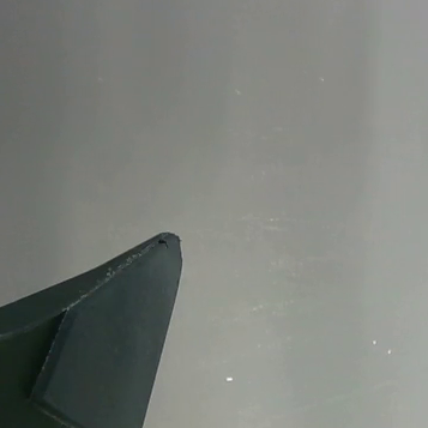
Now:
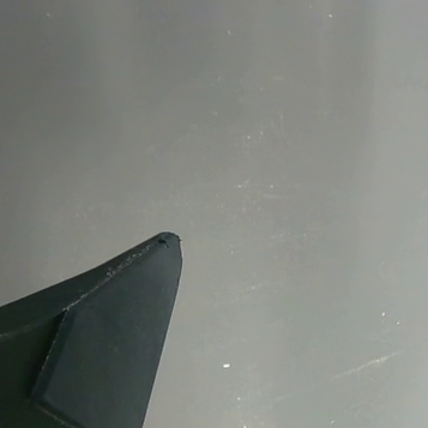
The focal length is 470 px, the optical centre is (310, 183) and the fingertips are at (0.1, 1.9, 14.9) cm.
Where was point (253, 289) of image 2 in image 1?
[254, 310]
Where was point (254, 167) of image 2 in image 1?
[257, 202]
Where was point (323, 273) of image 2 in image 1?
[320, 300]
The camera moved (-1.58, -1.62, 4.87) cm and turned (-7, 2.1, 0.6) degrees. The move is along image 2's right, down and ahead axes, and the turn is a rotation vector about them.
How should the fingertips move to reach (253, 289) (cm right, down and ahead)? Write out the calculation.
Same point in image 1: (254, 310)
Lens distortion: small
Without the rotation = (254, 310) rotated by (7, -2.1, -0.6) degrees = (239, 251)
Parallax in y = 251 − 289 = -38 px
Pixels from centre = 251 − 183 = 68 px
Depth = (focal length × move down − pixels from centre × move ahead) / parallax = (470 × (-1.62) − 68 × 4.87) / (-38) = (-761.4 − 331.16) / (-38) = -1092.56 / (-38) = 28.8 cm
Right of the camera = (x − centre x) × depth / focal length = (253 − 310) × 28.8 / 470 = -3.5 cm
Down from the camera = (y − centre y) × depth / focal length = (289 − 183) × 28.8 / 470 = 6.5 cm
Offset = (right, down, depth) − fingertips = (-3.5, 6.5, 28.8) − (0.1, 1.9, 14.9) = (-3.6, 4.6, 13.9) cm
Would the fingertips close on that exact spot? no
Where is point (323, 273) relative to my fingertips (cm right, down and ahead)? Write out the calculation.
Same point in image 1: (320, 300)
Lens distortion: small
Without the rotation = (320, 300) rotated by (7, -2.1, -0.6) degrees = (304, 240)
Parallax in y = 240 − 273 = -33 px
Pixels from centre = 240 − 183 = 57 px
Depth = (focal length × move down − pixels from centre × move ahead) / parallax = (470 × (-1.62) − 57 × 4.87) / (-33) = (-761.4 − 277.59) / (-33) = -1038.99 / (-33) = 31.5 cm
Right of the camera = (x − centre x) × depth / focal length = (323 − 310) × 31.5 / 470 = 0.9 cm
Down from the camera = (y − centre y) × depth / focal length = (273 − 183) × 31.5 / 470 = 6.0 cm
Offset = (right, down, depth) − fingertips = (0.9, 6.0, 31.5) − (0.1, 1.9, 14.9) = (0.8, 4.1, 16.6) cm
Would the fingertips close on that exact spot? no
